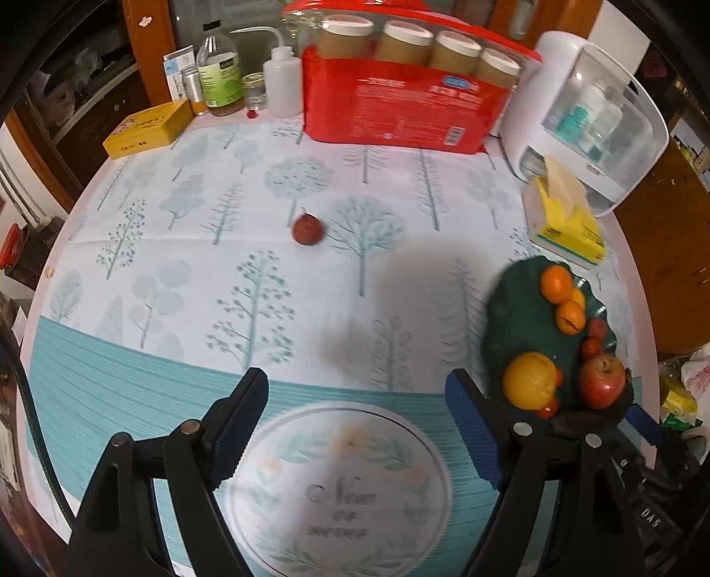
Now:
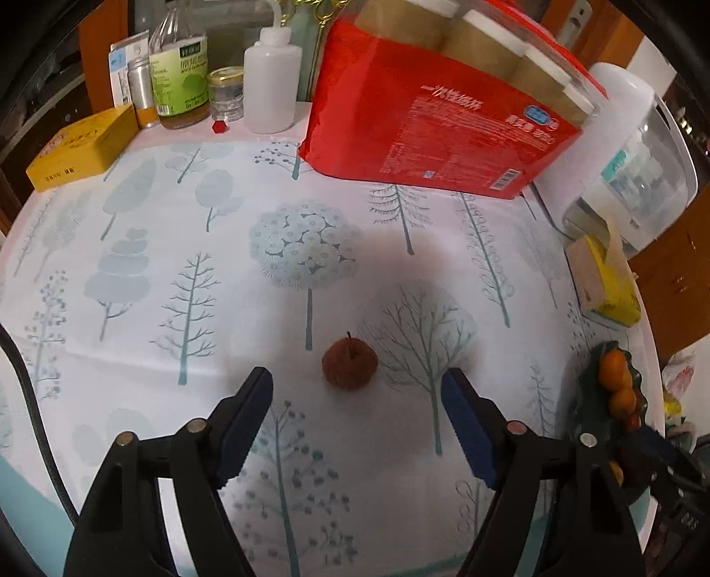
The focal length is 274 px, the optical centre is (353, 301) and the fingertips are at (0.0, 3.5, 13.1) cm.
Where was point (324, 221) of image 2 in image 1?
[311, 166]
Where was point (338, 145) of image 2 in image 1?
[321, 122]
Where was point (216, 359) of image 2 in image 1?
[237, 232]
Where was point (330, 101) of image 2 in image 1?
[311, 96]
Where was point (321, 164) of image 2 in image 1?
[314, 134]
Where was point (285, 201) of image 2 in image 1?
[289, 156]
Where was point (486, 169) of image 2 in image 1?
[432, 128]
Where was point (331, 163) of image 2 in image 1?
[320, 133]
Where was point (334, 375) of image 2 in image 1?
[297, 236]
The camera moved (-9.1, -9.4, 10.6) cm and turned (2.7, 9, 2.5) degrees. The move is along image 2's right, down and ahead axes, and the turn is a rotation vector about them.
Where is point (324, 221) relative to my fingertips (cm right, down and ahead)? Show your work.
In image 1: (311, 166)
Lens distortion: too large to triangulate
Depth by eye ≈ 21.6 cm
Right of the camera ≈ -2.3 cm
Down from the camera ≈ -6.5 cm
From the fingertips = (right, down, depth) - fingertips = (-2.3, -6.5, 21.6) - (0.0, 3.5, 13.1) = (-2.3, -10.0, 8.5) cm
Between the fingers? no
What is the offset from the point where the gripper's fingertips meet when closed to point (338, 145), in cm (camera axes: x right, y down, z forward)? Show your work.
In image 1: (321, 122)
Lens distortion: too large to triangulate
Depth by eye ≈ 20.2 cm
Right of the camera ≈ -1.2 cm
Down from the camera ≈ -13.0 cm
From the fingertips = (right, down, depth) - fingertips = (-1.2, -13.0, 20.2) - (0.0, 3.5, 13.1) = (-1.2, -16.5, 7.1) cm
Between the fingers? no
